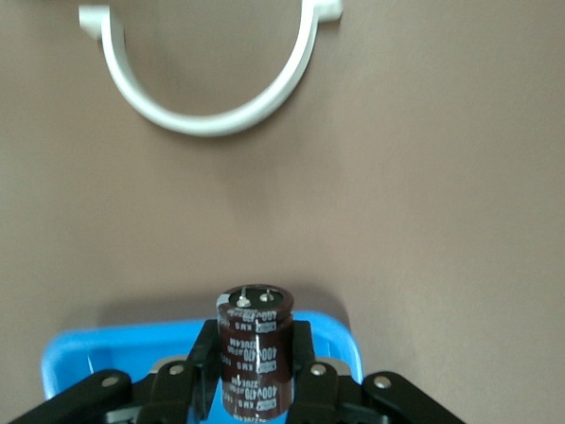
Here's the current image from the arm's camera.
Query: distance from camera to the point at 421,56? (in m) A rough figure will do. Use a full sentence.
Result: From where the picture was taken, the point at 421,56 is about 0.26 m away.
Query: For the point at 158,135 and the dark brown cylindrical electrolytic capacitor located at 256,360, which is farther from the camera? Use a full sentence.
Result: In this photo, of the point at 158,135 and the dark brown cylindrical electrolytic capacitor located at 256,360, the more distant one is the point at 158,135.
Query: Tell me the distance from the viewpoint to the point at 10,338. (in m) A rough figure will do. Use a full sentence.
Result: The point at 10,338 has a depth from the camera of 0.34 m.
Query: Which has the larger distance to the camera, the point at 280,340 or the point at 404,108? Use a full sentence.
Result: For the point at 280,340 versus the point at 404,108, the deeper object is the point at 404,108.
